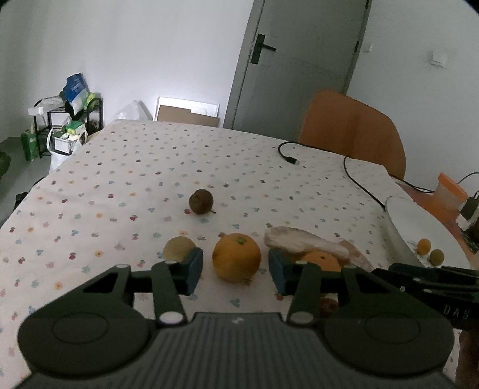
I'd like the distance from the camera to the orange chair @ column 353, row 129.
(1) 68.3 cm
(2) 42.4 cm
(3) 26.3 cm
1
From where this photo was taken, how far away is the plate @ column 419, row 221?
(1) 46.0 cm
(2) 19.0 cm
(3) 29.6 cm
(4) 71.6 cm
3
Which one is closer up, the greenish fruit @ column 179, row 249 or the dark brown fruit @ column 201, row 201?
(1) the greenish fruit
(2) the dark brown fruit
1
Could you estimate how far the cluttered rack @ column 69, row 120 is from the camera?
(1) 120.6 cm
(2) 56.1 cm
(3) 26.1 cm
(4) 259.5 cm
1
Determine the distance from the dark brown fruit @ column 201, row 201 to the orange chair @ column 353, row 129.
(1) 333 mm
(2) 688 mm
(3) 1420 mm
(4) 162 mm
2
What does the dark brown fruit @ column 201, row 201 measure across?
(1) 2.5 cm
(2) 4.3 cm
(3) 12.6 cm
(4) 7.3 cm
1
